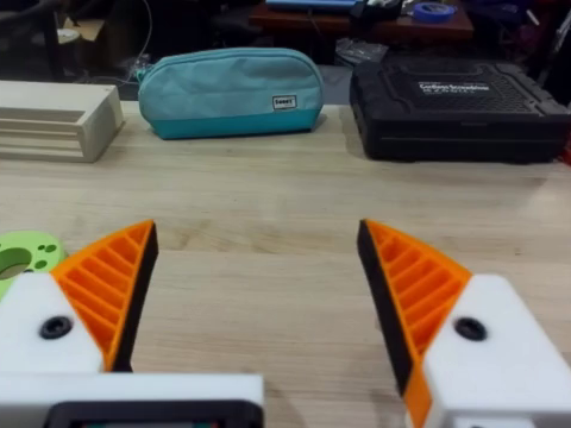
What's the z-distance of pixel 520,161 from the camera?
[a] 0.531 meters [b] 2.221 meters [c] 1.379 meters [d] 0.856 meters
a
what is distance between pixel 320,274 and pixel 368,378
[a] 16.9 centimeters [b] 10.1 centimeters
b
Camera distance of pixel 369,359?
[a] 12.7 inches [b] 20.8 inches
a
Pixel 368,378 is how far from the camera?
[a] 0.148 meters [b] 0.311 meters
b
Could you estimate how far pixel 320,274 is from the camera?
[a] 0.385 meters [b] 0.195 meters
a
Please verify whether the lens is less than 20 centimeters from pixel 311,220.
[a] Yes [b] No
b
